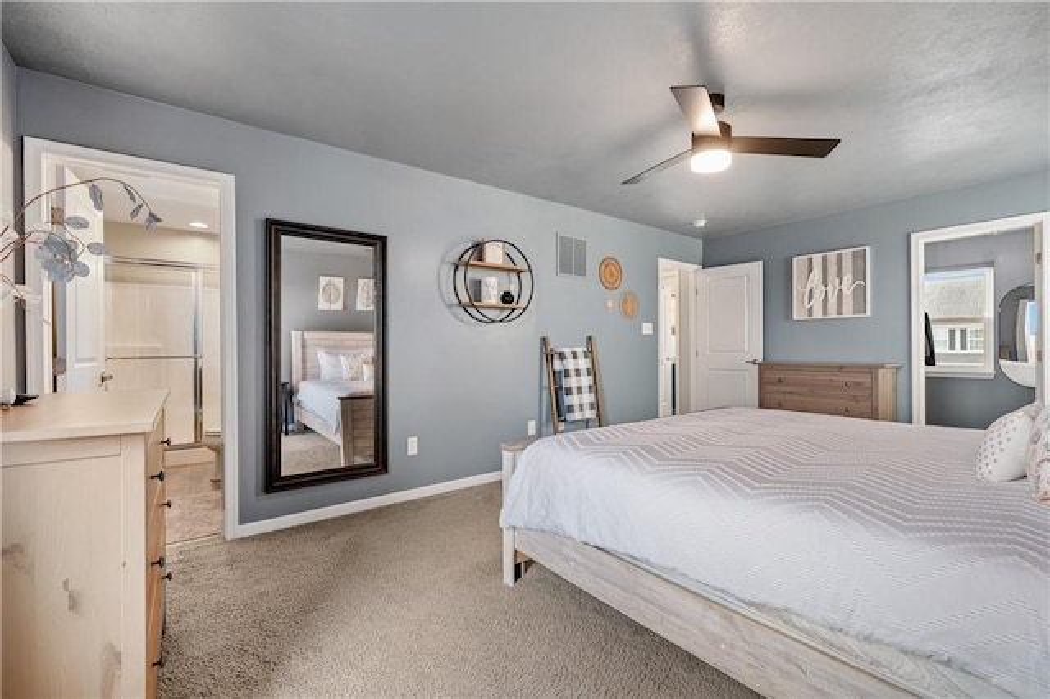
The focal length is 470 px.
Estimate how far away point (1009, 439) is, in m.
1.44
